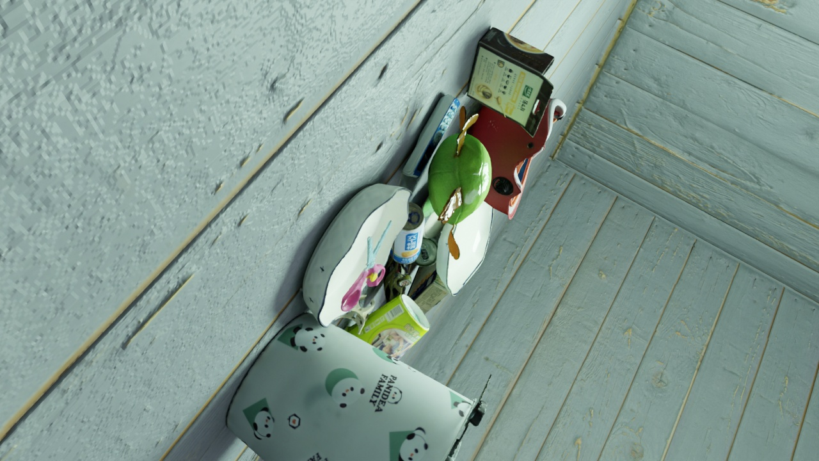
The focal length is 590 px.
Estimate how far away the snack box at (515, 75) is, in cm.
86.1
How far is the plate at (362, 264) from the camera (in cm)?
75.2
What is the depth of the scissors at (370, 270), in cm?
72.4
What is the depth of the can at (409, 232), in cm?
94.8
